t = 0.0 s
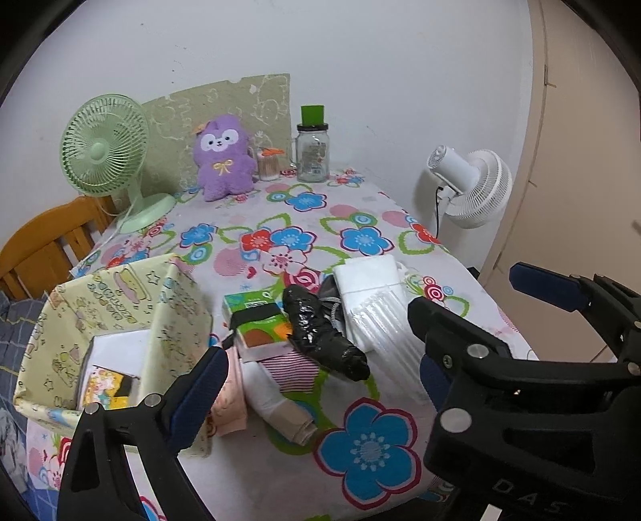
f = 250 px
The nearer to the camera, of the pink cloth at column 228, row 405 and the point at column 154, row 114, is the pink cloth at column 228, row 405.
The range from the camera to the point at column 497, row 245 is 107 cm.
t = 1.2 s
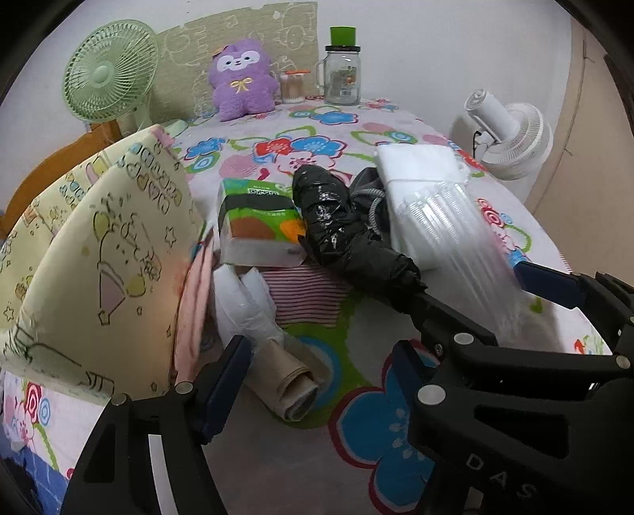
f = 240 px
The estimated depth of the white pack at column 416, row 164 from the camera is 14 cm.
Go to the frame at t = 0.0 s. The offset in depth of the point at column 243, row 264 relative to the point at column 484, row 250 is -87 cm.
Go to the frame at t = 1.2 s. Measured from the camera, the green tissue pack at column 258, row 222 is 14 cm away.
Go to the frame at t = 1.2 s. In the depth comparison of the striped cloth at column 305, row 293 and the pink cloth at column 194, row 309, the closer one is the pink cloth.
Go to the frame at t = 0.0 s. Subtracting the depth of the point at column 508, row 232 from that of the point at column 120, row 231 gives -56 cm.
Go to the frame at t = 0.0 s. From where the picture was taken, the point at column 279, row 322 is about 23 cm away.
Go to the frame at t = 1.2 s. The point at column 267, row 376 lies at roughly 10 cm from the camera.
